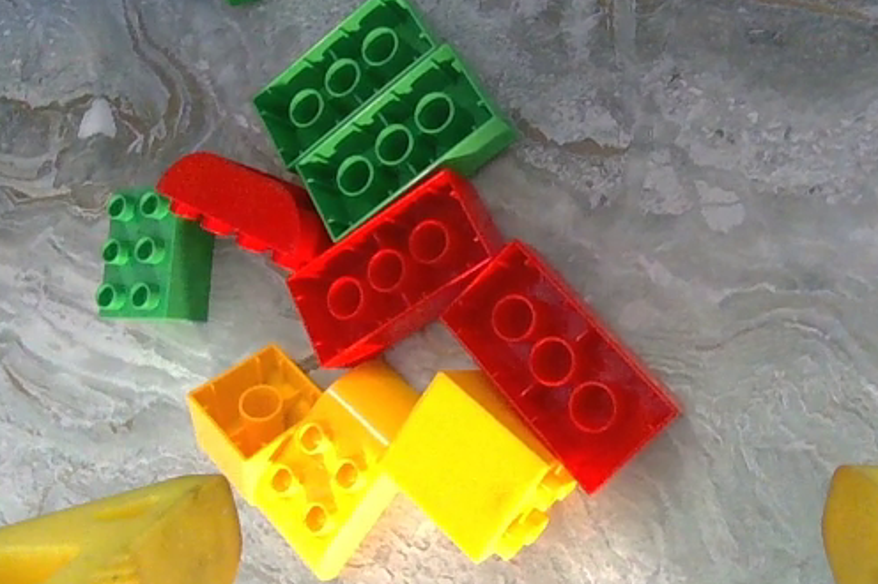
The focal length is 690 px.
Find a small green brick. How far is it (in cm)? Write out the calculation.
Pixel: (154, 252)
Endpoints: (150, 318), (161, 194)
Apparent size = √((161 - 150)² + (318 - 194)²) = 124 px
Actual size ≈ 4.3 cm
Depth = focal length × actual size / apparent size = 690 × 4.3 / 124 = 23.9 cm
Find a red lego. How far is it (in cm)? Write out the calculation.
Pixel: (576, 384)
Endpoints: (477, 276), (634, 452)
Apparent size = √((634 - 477)² + (452 - 276)²) = 236 px
Actual size ≈ 6.3 cm
Depth = focal length × actual size / apparent size = 690 × 6.3 / 236 = 18.4 cm
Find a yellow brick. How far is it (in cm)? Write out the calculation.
Pixel: (464, 459)
Endpoints: (417, 407), (540, 531)
Apparent size = √((540 - 417)² + (531 - 407)²) = 175 px
Actual size ≈ 4.7 cm
Depth = focal length × actual size / apparent size = 690 × 4.7 / 175 = 18.5 cm
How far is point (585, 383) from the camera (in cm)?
18.0
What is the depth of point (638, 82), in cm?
21.1
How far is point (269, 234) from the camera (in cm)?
21.0
